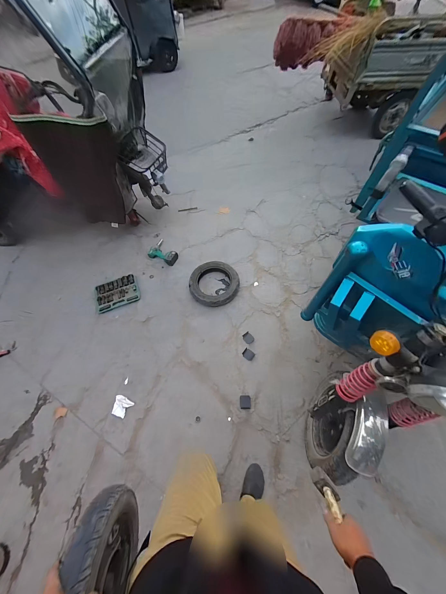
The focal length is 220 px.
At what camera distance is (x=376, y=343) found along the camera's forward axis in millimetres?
605

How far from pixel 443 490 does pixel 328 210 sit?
6.479 ft

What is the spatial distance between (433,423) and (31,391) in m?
2.292

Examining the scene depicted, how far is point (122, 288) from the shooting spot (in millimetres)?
1651

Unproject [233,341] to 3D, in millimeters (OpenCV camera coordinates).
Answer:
(69, 296, 1429)

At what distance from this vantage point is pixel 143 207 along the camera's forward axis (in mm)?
1886

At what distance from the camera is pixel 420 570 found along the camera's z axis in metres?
0.930

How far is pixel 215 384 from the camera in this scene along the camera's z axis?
1328 mm

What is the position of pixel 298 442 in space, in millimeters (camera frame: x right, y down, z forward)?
(415, 801, 1192)

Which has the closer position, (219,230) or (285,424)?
(285,424)

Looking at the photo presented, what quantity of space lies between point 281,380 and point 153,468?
2.744ft

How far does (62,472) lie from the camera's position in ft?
3.743

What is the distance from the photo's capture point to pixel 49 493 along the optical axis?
109.8 cm

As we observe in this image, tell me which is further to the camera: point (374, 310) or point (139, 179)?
point (139, 179)

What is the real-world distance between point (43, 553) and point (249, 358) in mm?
1318

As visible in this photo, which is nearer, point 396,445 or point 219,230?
point 396,445

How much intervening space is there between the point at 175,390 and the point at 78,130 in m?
1.679

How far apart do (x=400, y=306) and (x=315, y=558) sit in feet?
3.755

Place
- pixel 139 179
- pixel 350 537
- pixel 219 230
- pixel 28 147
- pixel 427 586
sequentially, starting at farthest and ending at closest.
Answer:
1. pixel 219 230
2. pixel 139 179
3. pixel 28 147
4. pixel 427 586
5. pixel 350 537

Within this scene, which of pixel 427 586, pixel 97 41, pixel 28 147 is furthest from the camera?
pixel 28 147

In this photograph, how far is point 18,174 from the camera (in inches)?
57.36

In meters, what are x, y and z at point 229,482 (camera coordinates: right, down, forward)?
(0.035, 0.930, 1.082)

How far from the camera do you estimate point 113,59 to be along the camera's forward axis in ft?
4.126
